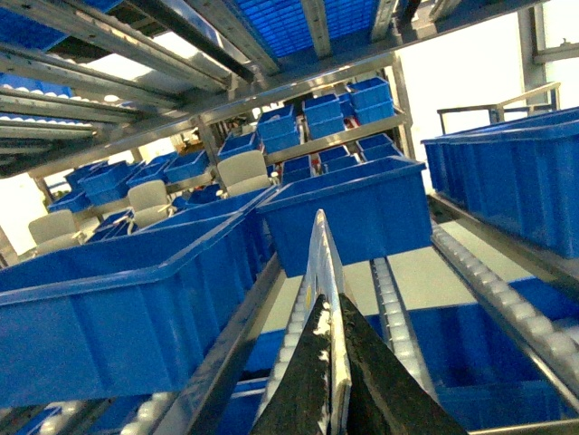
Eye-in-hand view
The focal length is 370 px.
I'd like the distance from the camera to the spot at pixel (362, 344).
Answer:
76mm
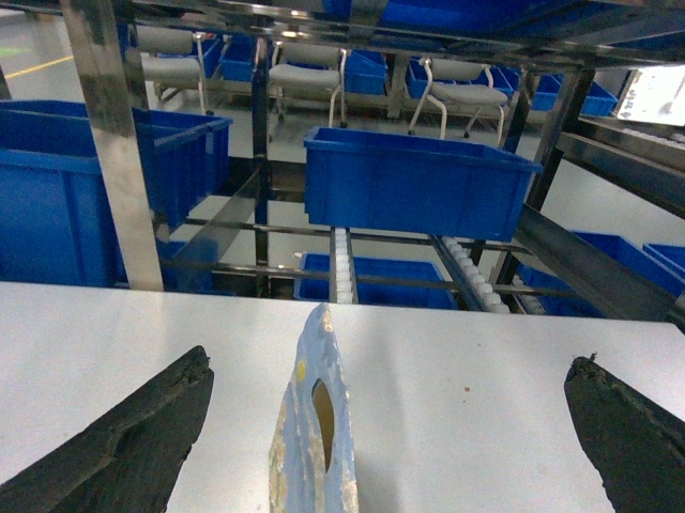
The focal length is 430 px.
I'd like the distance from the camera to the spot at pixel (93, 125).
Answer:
367mm
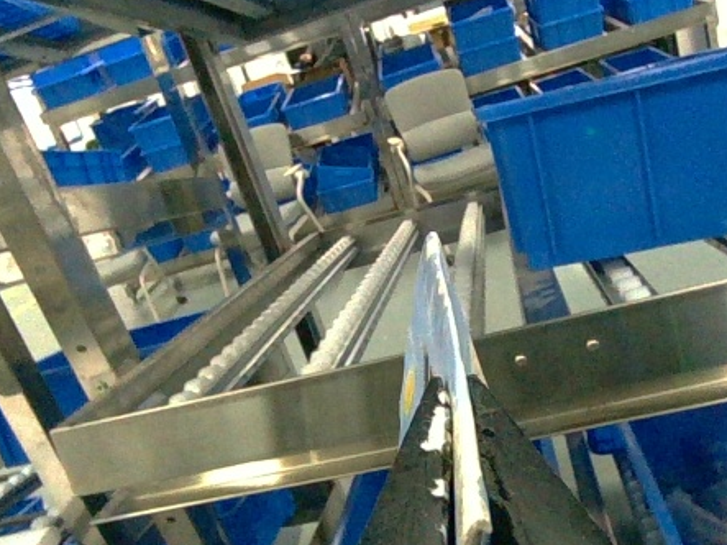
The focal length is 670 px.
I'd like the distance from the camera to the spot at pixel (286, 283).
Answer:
1176mm
